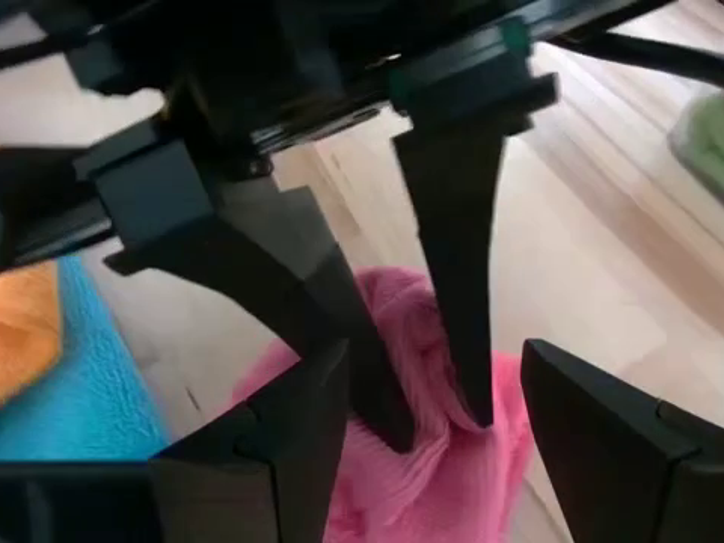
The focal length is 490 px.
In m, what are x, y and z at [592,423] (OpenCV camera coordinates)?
(0.037, 0.024, 0.075)

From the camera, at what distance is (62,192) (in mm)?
106

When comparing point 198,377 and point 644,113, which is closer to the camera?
point 198,377

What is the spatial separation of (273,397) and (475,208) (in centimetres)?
5.8

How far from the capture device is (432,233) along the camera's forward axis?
0.356 feet

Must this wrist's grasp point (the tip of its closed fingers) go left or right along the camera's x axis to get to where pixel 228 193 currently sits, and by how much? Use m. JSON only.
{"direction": "left", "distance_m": 0.046}

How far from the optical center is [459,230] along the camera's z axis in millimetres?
108

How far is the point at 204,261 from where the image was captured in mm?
107

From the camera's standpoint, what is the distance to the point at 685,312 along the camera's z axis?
208 mm

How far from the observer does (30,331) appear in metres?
0.157

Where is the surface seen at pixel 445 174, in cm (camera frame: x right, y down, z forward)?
(1.7, -2.0, 9.9)

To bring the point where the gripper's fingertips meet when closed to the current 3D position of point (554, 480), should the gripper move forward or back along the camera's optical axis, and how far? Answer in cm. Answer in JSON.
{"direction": "back", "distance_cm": 1.9}

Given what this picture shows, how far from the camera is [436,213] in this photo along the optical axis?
106mm

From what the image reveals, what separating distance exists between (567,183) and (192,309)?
19.3 cm

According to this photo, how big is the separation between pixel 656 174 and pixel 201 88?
0.255 metres

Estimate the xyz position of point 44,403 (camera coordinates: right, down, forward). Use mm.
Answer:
(-96, 40, 155)

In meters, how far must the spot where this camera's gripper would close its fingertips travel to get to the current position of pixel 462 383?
0.024

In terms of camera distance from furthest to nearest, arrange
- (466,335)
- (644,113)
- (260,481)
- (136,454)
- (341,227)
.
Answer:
(644,113) > (341,227) > (136,454) > (466,335) > (260,481)

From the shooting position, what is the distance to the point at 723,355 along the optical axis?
0.197m

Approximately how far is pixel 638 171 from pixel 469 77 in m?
0.216

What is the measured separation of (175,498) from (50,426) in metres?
0.141

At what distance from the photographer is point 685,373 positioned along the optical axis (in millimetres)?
191

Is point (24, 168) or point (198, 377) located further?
point (198, 377)

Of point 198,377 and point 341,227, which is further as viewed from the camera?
point 341,227

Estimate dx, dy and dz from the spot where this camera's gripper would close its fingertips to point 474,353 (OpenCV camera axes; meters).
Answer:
(0.011, 0.002, 0.016)

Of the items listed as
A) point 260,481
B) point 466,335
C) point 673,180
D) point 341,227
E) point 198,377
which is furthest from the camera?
point 673,180

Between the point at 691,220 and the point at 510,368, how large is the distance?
0.151m
